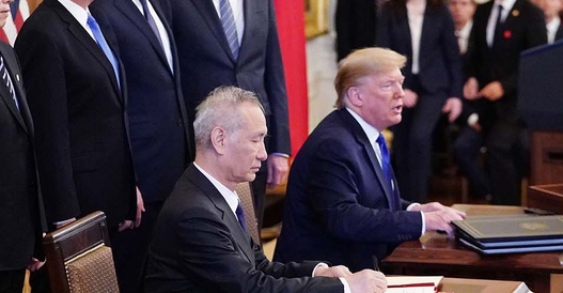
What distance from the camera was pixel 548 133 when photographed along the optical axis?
18.7 ft

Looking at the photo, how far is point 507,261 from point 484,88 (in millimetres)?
4497

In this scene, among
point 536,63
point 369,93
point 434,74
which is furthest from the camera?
point 434,74

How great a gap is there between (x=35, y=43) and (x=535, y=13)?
4.67m

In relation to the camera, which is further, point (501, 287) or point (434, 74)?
point (434, 74)

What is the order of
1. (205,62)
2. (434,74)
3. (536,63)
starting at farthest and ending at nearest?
(434,74), (536,63), (205,62)

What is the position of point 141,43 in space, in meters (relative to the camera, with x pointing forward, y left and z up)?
(4.38, 0.50, 0.37)

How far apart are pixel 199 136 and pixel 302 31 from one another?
4070 mm

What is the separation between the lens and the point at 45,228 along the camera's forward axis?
145 inches

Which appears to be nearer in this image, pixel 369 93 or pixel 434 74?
pixel 369 93

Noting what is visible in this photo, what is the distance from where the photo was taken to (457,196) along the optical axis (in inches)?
359

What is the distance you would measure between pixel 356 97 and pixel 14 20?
1.41m

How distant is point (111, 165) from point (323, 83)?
4680 mm

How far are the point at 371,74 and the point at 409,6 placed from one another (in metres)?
3.57

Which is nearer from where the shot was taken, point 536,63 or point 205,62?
point 205,62

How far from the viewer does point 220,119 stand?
3119mm

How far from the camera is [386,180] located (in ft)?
13.5

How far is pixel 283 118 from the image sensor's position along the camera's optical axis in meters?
5.06

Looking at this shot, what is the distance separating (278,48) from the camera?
16.6 feet

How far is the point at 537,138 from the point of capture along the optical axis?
18.8ft

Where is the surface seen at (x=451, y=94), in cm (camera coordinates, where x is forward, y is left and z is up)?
(761, -105, 32)

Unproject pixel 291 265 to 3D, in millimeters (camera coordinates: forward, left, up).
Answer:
(3388, -26, -330)

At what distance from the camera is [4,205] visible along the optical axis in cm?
348
